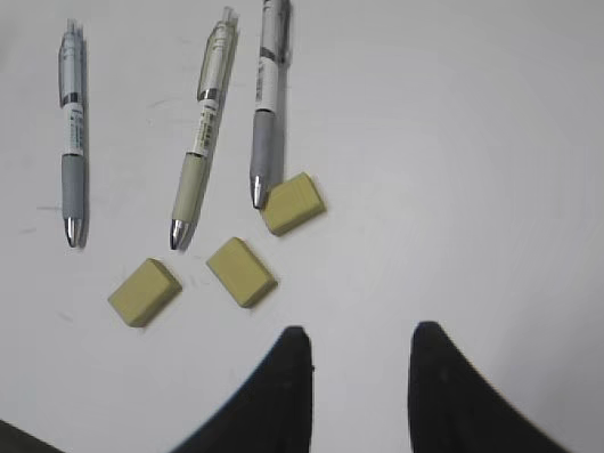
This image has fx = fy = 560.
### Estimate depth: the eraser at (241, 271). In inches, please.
11.0

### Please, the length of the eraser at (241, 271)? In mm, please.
33

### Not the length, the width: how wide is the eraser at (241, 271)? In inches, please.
0.9

